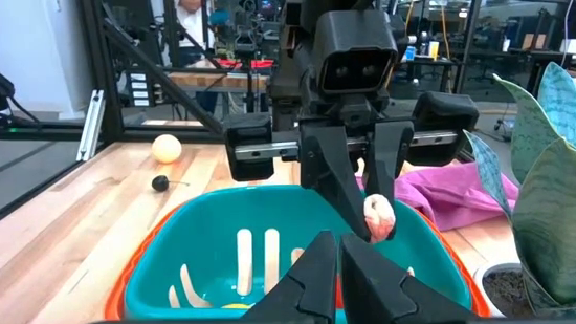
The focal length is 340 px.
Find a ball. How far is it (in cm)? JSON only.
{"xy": [165, 146], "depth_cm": 61.7}
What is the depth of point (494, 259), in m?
0.406
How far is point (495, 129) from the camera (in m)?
4.363
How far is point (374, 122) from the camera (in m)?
0.251
